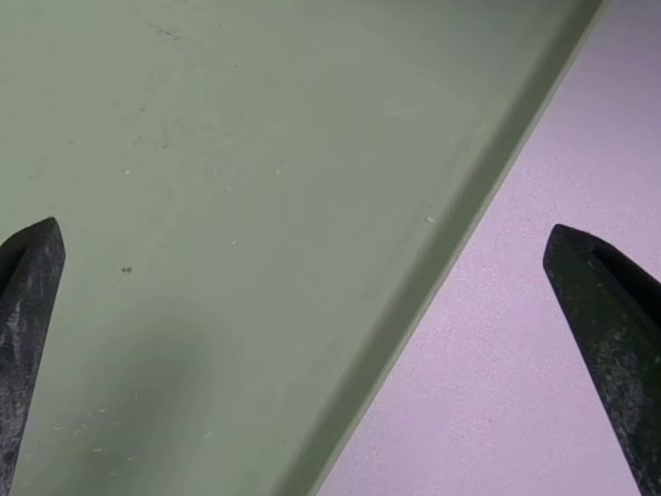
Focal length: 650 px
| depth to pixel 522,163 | 264 mm |
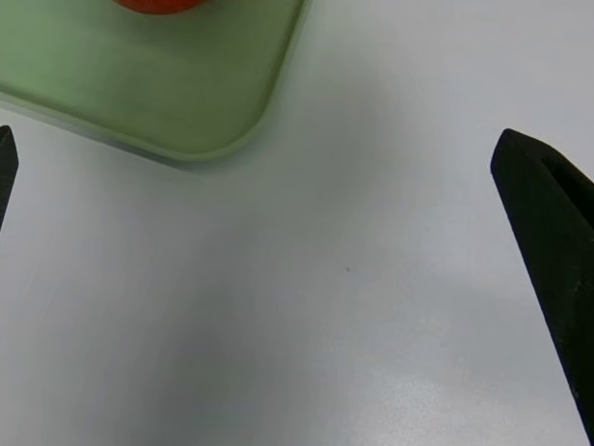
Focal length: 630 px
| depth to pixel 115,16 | 260 mm |
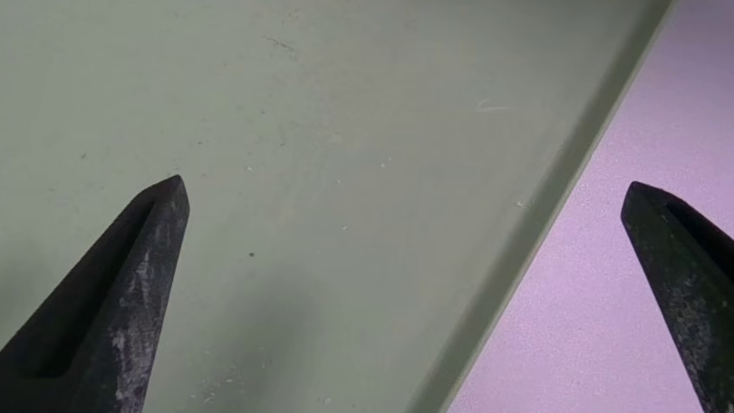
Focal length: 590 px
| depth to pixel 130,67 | 202 mm |
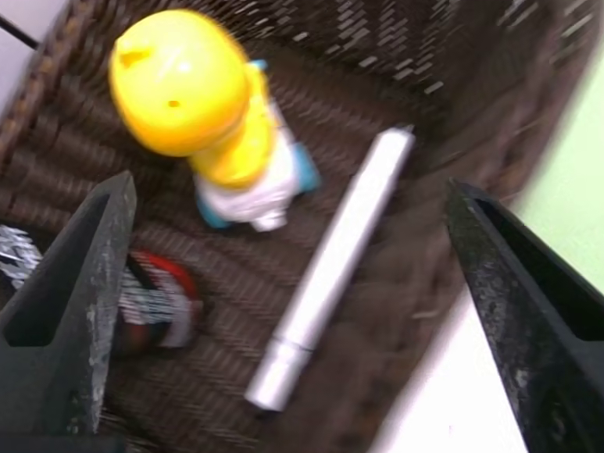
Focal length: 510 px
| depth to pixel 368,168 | 270 mm |
